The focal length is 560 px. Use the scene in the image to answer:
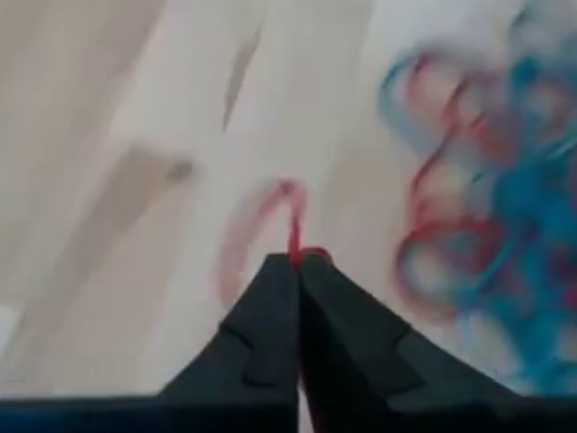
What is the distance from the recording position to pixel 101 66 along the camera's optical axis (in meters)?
0.224

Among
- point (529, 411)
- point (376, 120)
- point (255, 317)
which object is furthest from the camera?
point (376, 120)

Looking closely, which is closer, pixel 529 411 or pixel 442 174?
pixel 529 411

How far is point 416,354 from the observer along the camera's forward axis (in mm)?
70

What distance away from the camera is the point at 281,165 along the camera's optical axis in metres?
0.218

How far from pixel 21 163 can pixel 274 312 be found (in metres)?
0.162

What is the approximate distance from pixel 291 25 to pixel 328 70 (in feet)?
0.090

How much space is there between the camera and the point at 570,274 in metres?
0.216

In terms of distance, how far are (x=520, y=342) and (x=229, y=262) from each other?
106 mm

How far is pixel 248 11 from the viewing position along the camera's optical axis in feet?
0.801

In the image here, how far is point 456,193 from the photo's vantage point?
0.733 ft

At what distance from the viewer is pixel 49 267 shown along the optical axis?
0.628ft

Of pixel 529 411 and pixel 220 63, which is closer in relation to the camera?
pixel 529 411

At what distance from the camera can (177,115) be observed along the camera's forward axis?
8.67 inches

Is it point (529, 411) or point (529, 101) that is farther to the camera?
point (529, 101)

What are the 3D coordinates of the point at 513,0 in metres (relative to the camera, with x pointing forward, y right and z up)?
(0.266, 0.104, 0.101)

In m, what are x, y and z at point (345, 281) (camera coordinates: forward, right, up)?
(0.093, 0.009, -0.010)

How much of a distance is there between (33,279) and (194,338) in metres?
0.059

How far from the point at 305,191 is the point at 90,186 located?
80 millimetres

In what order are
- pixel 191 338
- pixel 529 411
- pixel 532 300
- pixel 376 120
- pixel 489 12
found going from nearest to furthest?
pixel 529 411 → pixel 191 338 → pixel 532 300 → pixel 376 120 → pixel 489 12

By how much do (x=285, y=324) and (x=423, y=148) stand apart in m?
0.168

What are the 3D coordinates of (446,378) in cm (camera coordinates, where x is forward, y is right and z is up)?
(6.5, 1.7, -1.8)

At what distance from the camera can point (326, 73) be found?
237mm
